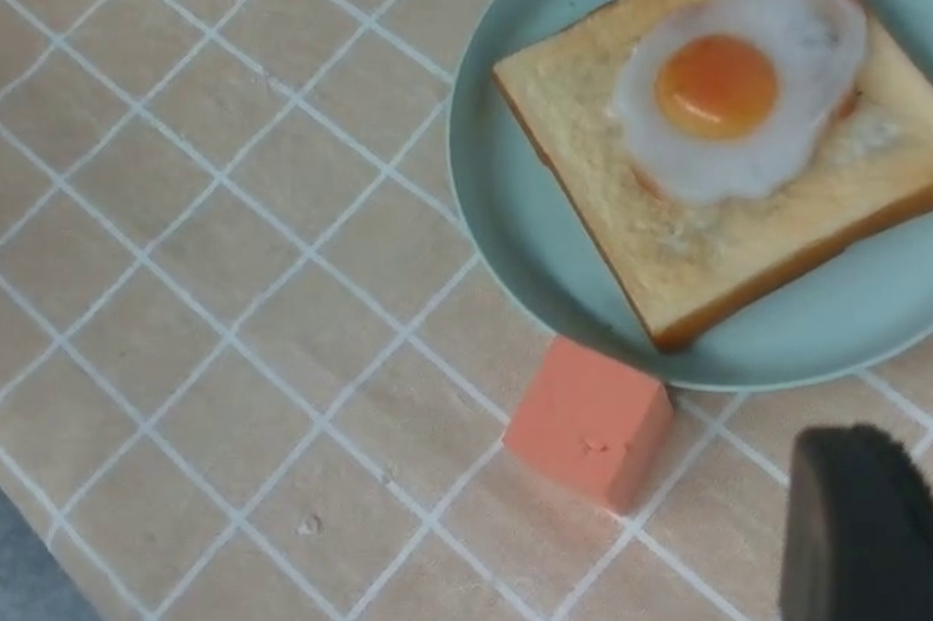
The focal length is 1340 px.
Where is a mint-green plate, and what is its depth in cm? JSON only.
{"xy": [870, 303], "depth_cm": 40.6}
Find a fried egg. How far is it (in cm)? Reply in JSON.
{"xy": [738, 74], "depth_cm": 42.3}
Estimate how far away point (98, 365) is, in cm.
46.0
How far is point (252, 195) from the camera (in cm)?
47.4
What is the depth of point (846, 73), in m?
0.417
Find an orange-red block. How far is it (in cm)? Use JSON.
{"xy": [593, 414], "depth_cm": 37.9}
